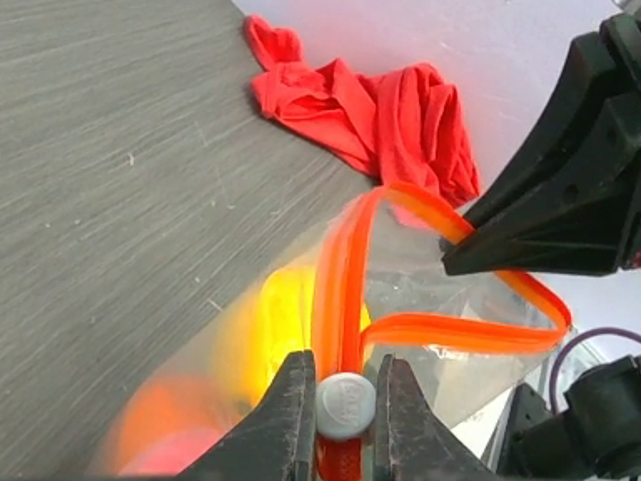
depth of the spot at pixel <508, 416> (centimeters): 63.5
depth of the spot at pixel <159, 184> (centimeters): 52.4
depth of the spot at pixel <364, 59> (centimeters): 82.7
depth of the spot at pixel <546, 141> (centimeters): 27.3
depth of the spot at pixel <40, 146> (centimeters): 47.1
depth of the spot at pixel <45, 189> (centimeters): 45.0
